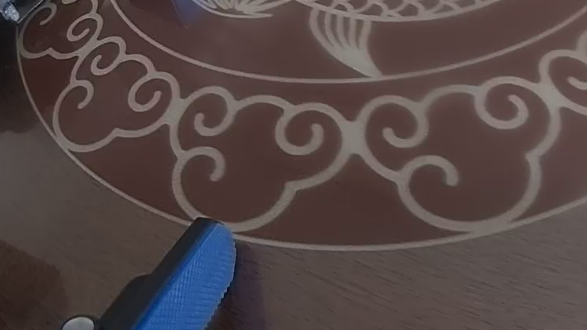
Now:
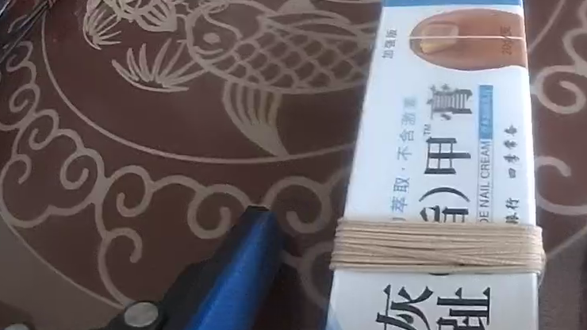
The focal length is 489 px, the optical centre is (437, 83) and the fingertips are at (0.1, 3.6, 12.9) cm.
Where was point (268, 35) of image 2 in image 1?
out of view
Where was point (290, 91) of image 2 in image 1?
[380, 19]
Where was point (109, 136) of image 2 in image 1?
[185, 60]
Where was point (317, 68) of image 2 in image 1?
[405, 0]
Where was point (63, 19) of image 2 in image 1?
out of view
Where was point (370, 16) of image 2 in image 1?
out of view
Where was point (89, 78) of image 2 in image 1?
[159, 6]
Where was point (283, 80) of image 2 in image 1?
[372, 9]
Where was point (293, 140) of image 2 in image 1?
[385, 63]
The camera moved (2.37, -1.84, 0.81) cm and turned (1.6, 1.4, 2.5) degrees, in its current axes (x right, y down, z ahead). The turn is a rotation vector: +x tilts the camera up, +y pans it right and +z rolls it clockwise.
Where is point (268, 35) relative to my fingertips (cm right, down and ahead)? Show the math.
Match in image 1: out of view, so can't triangulate
Depth by eye ~ 16.8 cm
Right of the camera ~ -6.1 cm
Down from the camera ~ -1.7 cm
From the fingertips = (right, down, depth) - fingertips = (-6.1, -1.7, 16.8) - (0.1, 3.6, 12.9) = (-6.2, -5.3, 3.9) cm
Between the fingers? no
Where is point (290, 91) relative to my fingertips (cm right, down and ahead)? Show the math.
Match in image 1: (380, 19)
Lens distortion: small
Without the rotation = (380, 19) rotated by (-1.6, -1.4, -2.5) degrees = (366, 35)
Parallax in x = 366 - 290 = 76 px
Pixels from centre = 366 - 437 = -71 px
Depth = (focal length * move right - pixels from centre * move ahead) / parallax = (489 * 2.37 - (-71) * 0.81) / 76 = (1158.93 - (-57.51)) / 76 = 1216.44 / 76 = 16.0 cm
Right of the camera ~ -5.0 cm
Down from the camera ~ 0.3 cm
From the fingertips = (right, down, depth) - fingertips = (-5.0, 0.3, 16.0) - (0.1, 3.6, 12.9) = (-5.1, -3.3, 3.1) cm
Between the fingers? no
